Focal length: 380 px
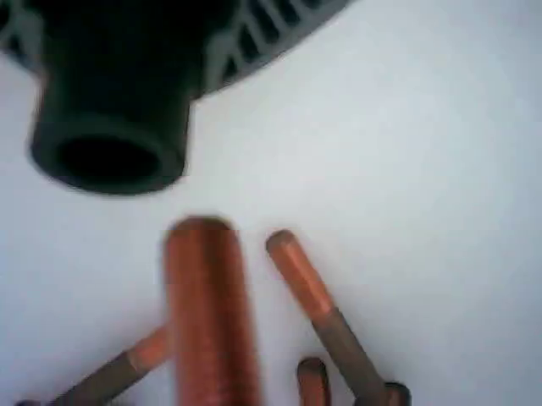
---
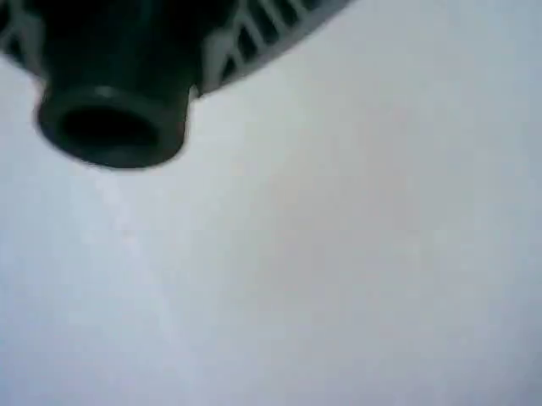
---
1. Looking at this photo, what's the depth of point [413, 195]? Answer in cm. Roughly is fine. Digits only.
27
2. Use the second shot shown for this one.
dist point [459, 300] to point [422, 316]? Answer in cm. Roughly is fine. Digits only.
3
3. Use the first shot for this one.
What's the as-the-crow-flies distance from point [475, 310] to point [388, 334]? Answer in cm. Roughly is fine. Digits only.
5
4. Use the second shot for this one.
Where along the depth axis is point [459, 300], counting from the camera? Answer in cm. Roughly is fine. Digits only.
26
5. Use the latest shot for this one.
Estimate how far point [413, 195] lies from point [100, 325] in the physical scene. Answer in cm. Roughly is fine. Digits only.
27
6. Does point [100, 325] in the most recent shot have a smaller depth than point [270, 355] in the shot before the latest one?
No
